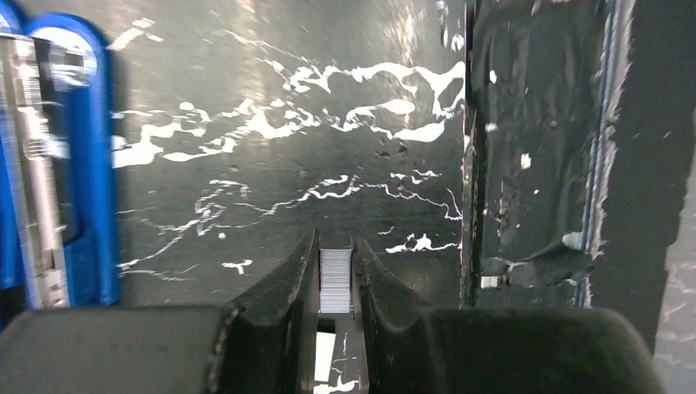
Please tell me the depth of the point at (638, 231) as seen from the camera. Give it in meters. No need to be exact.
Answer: Depth: 0.21 meters.
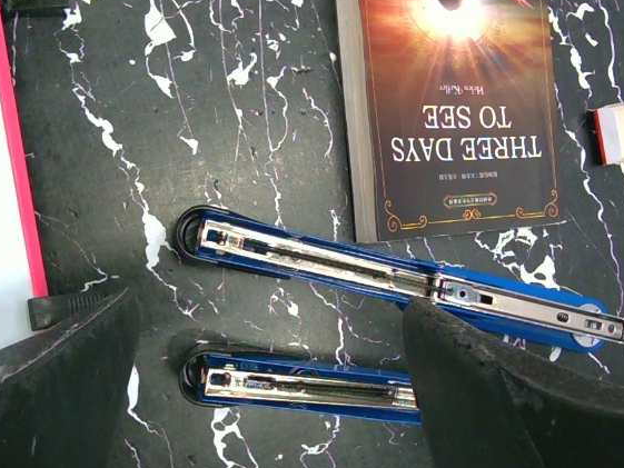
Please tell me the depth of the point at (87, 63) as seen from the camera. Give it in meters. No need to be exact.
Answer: Depth: 0.23 meters.
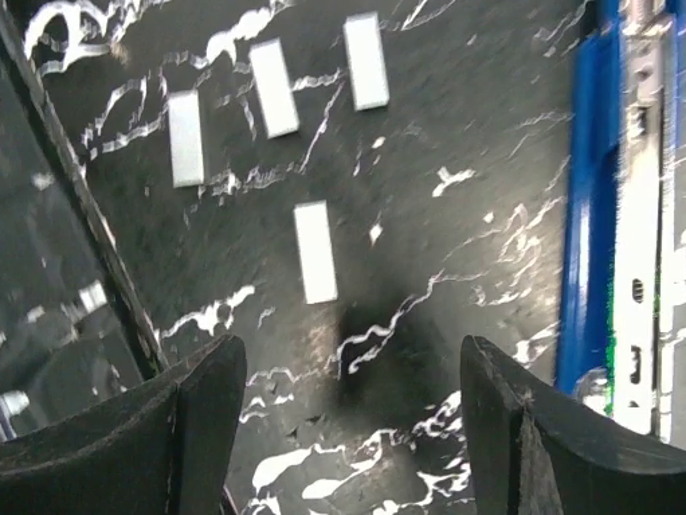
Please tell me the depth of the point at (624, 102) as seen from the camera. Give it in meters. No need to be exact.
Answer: Depth: 0.19 meters.
